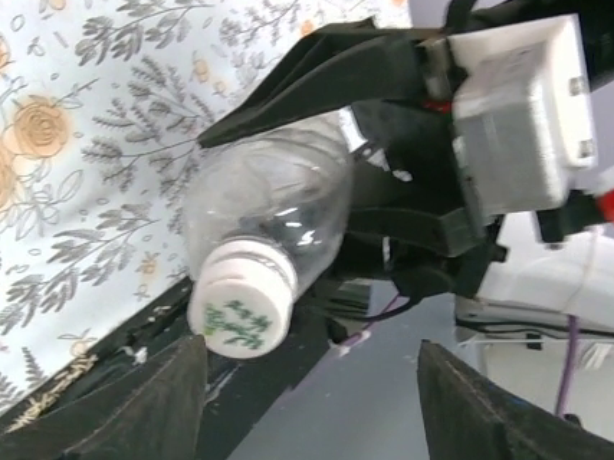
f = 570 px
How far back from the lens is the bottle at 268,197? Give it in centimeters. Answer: 19.7 cm
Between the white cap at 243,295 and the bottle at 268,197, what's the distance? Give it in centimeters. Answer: 4.8 cm
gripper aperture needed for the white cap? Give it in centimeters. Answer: 3.0 cm
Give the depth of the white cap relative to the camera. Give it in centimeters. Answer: 16.3 cm
